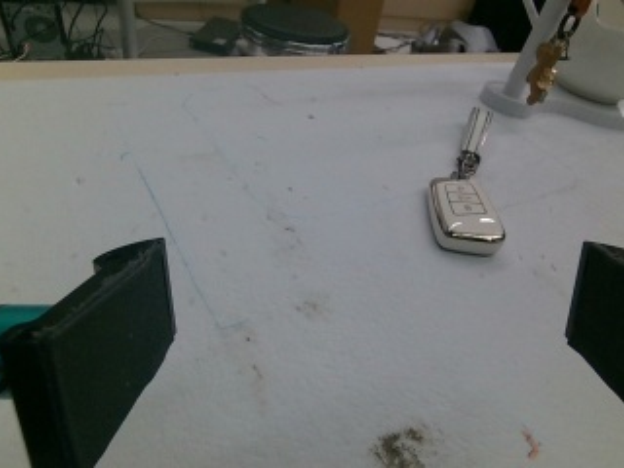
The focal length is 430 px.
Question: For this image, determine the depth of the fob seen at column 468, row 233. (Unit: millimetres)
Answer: 246 millimetres

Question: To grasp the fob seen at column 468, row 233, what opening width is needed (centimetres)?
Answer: 4.0 centimetres

